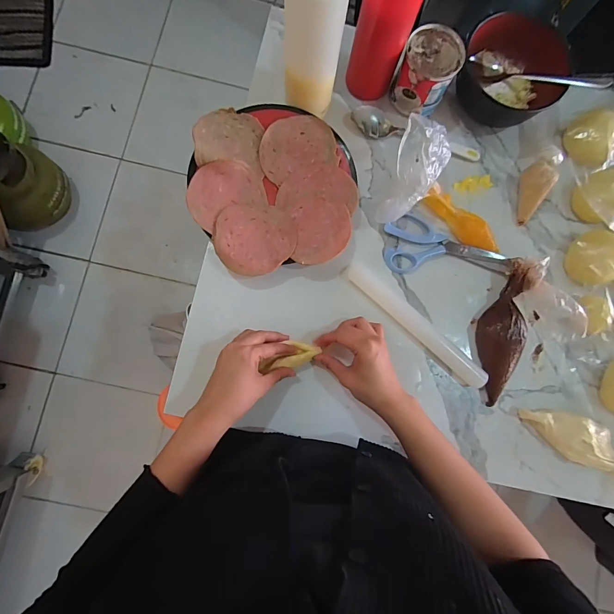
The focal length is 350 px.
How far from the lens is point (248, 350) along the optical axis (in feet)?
1.261

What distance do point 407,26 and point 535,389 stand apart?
1.578ft

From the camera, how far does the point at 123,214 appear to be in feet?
4.305

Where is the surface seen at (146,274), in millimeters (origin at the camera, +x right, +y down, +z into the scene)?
(-592, -120, 1298)

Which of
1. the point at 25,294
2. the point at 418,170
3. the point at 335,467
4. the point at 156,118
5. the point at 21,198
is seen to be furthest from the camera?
the point at 156,118

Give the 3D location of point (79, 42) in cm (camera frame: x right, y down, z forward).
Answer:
(-88.5, -103.0, 137.3)

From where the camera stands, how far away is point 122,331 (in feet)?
4.134

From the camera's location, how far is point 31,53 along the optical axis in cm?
135.8

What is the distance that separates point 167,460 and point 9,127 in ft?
4.641

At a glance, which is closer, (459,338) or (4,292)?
(459,338)

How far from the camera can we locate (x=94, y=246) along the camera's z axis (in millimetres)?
1306

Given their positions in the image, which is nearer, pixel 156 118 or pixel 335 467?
pixel 335 467

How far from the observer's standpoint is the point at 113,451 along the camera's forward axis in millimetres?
1205

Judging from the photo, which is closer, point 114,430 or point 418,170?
point 418,170

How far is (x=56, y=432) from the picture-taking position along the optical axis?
1.217 metres

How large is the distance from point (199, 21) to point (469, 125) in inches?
56.72

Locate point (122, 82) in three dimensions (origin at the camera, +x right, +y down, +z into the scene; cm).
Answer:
(-72.3, -88.0, 137.8)

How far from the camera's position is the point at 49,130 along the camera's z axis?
1345mm

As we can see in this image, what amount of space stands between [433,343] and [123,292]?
1.131m

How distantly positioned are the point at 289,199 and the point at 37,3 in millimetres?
1711

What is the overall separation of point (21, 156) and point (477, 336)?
1348 mm

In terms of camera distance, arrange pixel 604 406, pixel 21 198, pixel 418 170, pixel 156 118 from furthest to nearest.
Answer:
pixel 156 118
pixel 21 198
pixel 604 406
pixel 418 170

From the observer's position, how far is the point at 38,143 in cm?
132.2
